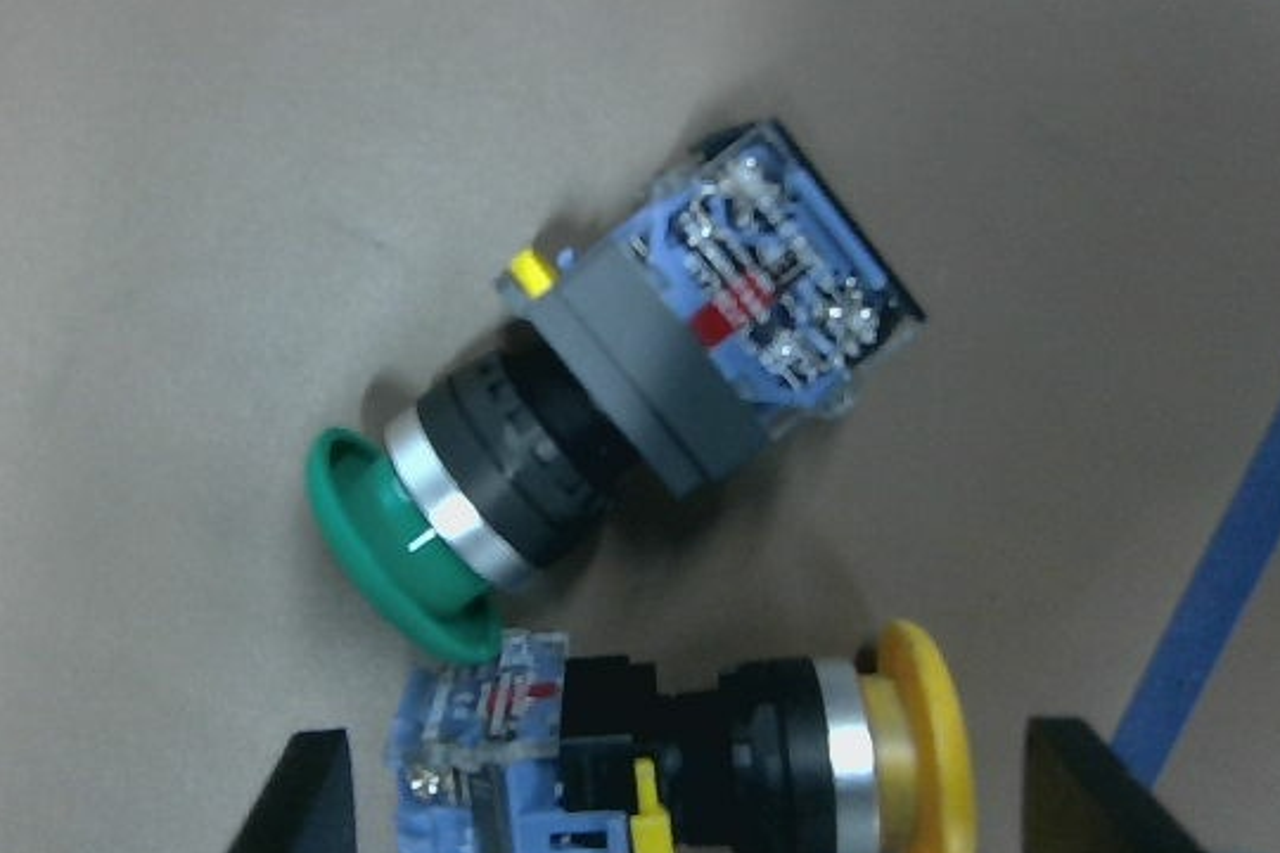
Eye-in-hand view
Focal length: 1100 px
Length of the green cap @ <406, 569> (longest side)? 1.4 inches
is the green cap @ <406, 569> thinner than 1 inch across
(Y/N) Y
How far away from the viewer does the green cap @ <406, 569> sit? 5.7 inches
